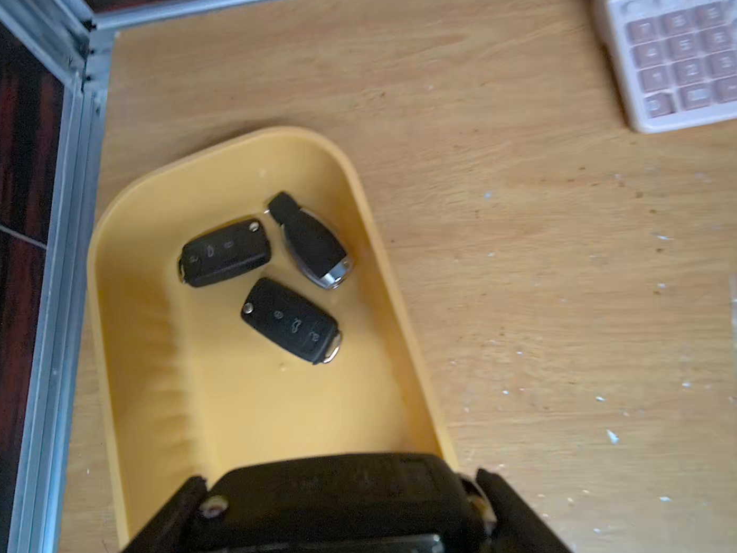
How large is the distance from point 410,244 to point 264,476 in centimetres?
20.4

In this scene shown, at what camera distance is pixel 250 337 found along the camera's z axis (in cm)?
24.2

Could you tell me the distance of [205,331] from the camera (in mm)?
244

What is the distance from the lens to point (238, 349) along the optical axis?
240 millimetres

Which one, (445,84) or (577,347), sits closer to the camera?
(577,347)

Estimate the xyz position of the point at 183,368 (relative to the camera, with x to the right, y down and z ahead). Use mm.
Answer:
(-130, 61, 236)

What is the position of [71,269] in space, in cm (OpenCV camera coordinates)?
(-26.0, -0.6, 28.7)

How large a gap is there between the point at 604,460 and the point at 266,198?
0.269m

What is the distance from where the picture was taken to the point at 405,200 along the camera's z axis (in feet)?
0.885

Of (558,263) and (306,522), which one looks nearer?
(306,522)

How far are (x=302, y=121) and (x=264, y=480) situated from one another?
0.274 meters

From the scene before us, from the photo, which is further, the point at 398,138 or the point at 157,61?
the point at 157,61

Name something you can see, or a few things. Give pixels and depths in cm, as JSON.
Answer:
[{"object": "storage box", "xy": [255, 409], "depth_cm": 22.9}, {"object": "car key", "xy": [327, 524], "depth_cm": 6.5}]

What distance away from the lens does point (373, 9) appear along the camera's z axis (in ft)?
1.051

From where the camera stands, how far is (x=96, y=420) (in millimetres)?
236

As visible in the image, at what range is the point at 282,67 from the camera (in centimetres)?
30.8

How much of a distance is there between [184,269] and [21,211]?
0.680ft

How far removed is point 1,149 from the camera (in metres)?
0.297
